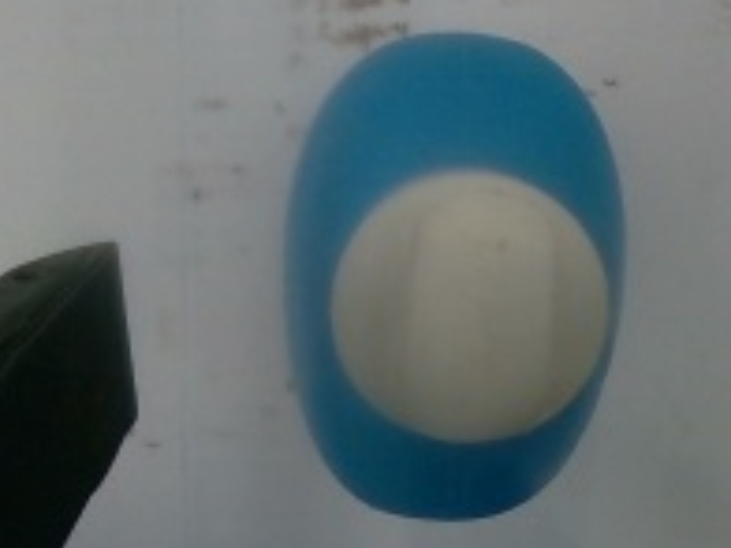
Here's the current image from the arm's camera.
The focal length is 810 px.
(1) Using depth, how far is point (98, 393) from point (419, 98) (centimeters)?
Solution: I'd say 5.8 cm.
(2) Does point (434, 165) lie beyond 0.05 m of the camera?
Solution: yes
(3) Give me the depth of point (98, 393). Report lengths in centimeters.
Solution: Depth: 9.2 cm.
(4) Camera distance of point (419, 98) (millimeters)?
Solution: Its depth is about 114 mm.
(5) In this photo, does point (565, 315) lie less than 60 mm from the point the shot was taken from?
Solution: no
